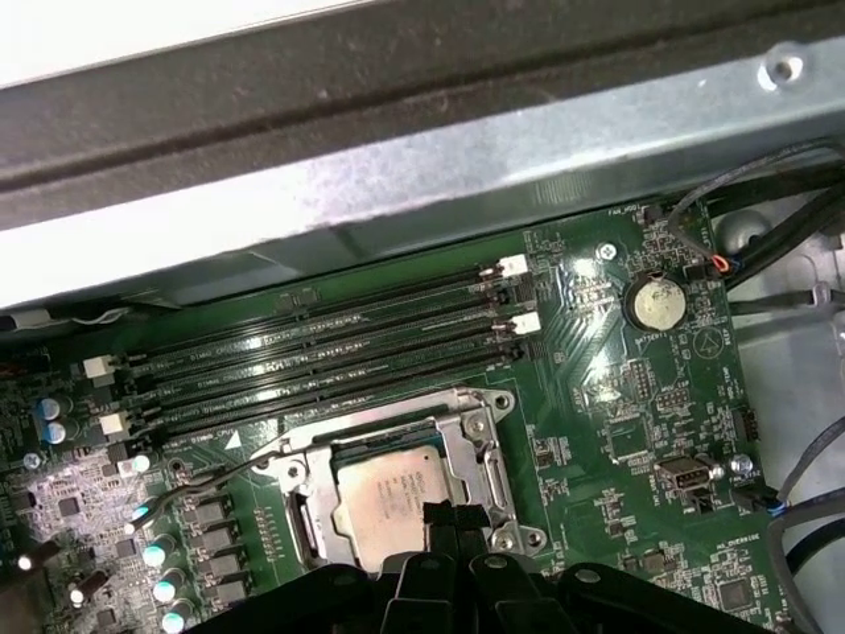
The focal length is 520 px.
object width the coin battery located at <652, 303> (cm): 2.3
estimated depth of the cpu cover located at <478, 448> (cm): 19.8
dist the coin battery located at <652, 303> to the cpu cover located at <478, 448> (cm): 8.6
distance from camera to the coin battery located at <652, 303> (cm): 19.7
